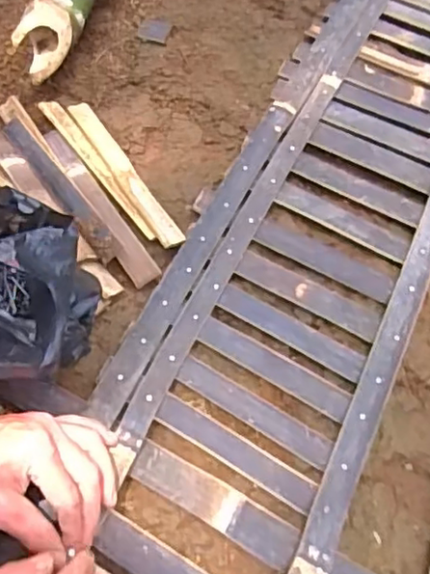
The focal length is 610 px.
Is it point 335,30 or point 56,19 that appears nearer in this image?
point 56,19

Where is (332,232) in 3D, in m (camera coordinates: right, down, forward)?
(0.114, -0.059, 0.631)

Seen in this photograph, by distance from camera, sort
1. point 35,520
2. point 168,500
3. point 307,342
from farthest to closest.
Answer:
1. point 307,342
2. point 168,500
3. point 35,520

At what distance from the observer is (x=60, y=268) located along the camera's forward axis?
44.2 cm

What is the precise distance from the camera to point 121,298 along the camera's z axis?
0.58 m

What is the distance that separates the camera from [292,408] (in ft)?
1.86

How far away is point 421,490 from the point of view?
1.846 ft

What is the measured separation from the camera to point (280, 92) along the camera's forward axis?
69.2 centimetres

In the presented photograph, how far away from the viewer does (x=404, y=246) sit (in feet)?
2.08

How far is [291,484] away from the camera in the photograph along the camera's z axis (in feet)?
1.75

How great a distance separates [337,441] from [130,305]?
205 millimetres

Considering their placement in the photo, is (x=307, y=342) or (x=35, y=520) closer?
(x=35, y=520)

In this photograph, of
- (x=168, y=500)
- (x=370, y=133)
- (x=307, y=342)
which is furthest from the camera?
(x=370, y=133)

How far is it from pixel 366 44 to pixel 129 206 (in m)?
0.37

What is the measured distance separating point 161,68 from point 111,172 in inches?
6.59

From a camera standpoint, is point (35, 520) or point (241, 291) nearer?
point (35, 520)

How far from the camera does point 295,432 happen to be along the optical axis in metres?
0.55

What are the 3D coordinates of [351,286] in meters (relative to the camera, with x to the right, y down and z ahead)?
(0.125, -0.006, 0.612)

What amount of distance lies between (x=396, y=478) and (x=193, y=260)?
240 mm

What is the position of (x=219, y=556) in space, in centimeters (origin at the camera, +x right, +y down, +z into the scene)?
(-0.2, 19.8, 51.5)

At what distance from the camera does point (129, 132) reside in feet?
2.14

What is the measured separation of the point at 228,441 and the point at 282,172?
0.27m

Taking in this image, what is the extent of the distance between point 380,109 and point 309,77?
0.09 m
